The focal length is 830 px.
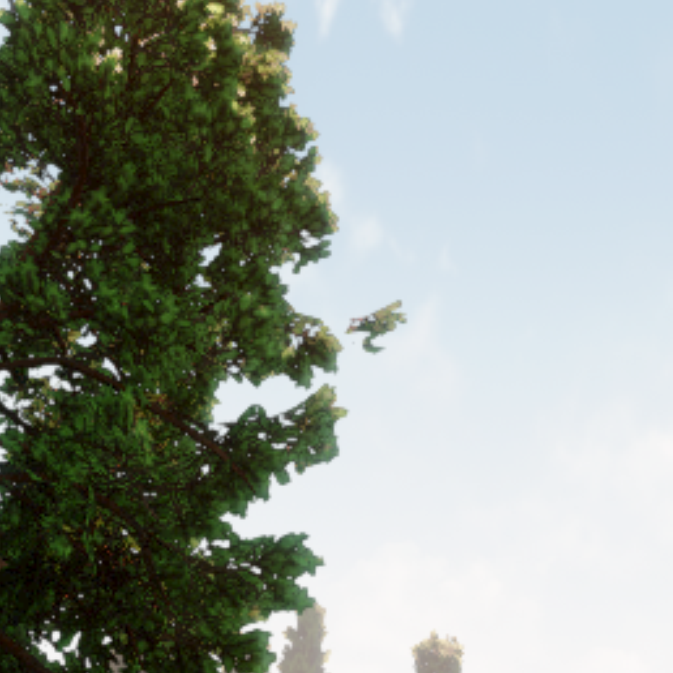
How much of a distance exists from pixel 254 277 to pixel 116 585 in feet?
25.1

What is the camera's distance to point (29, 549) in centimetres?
1938

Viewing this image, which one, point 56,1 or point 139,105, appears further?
point 139,105

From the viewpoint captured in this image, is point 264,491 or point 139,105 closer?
point 264,491

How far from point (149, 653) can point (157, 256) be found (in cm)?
925

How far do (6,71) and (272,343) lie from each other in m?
6.51

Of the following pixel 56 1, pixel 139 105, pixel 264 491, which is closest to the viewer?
pixel 264 491

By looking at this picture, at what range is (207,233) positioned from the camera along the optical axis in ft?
60.1

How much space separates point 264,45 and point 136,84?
915cm

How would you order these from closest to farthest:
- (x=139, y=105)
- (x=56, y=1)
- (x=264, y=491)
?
(x=264, y=491), (x=56, y=1), (x=139, y=105)

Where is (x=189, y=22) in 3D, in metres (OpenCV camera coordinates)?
(-2.52, -5.17, 14.76)

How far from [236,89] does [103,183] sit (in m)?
3.33

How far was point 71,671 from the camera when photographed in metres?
20.2

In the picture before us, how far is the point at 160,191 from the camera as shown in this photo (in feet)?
59.4

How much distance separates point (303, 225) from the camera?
61.8 feet

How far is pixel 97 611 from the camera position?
21.1m

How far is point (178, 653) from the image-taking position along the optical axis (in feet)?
46.6

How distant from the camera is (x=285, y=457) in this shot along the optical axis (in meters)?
15.0

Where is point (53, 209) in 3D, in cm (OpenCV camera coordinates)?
(-526, -224, 1570)

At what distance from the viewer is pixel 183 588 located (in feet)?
55.8

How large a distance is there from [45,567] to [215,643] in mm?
6270

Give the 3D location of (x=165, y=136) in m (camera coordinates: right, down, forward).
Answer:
(-4.32, -4.84, 21.56)
